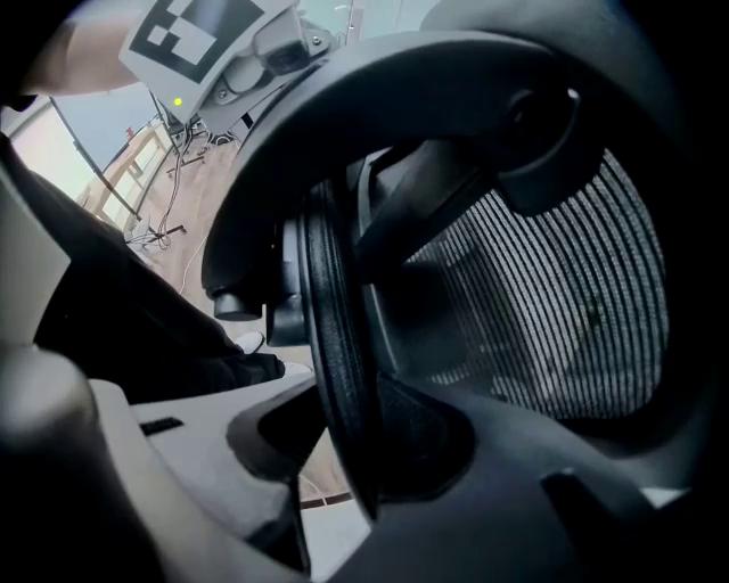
pixel x=308, y=360 z distance from camera (inches): 37
